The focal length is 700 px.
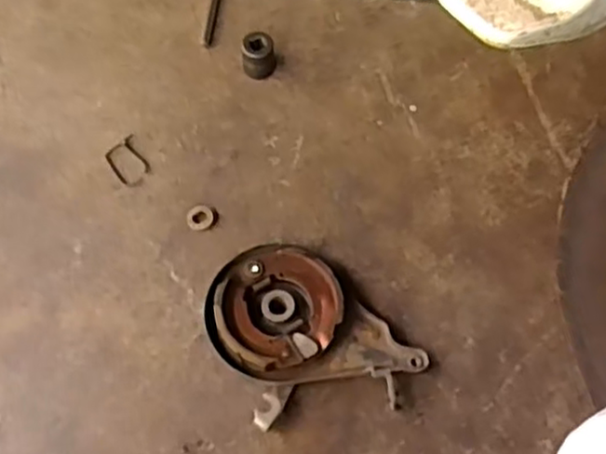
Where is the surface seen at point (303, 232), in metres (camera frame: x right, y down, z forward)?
(0.000, 0.005, 0.651)

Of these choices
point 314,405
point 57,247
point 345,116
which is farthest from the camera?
point 345,116

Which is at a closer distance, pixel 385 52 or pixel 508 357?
pixel 508 357

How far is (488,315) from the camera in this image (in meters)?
0.62

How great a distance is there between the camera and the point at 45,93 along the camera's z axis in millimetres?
712

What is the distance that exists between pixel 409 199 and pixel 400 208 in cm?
1.3

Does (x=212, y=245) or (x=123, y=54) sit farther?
(x=123, y=54)

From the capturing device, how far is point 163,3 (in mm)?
772

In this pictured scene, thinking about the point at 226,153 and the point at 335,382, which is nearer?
the point at 335,382

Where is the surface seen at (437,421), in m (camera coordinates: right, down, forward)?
(0.112, 0.162, 0.581)

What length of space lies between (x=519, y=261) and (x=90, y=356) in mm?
389

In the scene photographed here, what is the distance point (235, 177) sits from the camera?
2.217 ft

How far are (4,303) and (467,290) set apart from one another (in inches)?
16.00

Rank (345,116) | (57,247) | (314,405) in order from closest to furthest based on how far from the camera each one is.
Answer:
1. (314,405)
2. (57,247)
3. (345,116)

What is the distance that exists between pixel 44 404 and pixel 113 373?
0.190 feet

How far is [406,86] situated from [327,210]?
0.17 meters

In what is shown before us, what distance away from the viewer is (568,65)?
0.74 m

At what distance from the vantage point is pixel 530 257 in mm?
644

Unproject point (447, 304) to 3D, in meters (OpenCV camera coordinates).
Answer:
(0.129, 0.069, 0.623)

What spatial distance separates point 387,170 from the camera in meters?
0.68

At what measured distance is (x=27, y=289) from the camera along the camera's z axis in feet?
2.03

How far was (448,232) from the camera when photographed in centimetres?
65.3

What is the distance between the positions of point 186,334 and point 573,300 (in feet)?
1.05
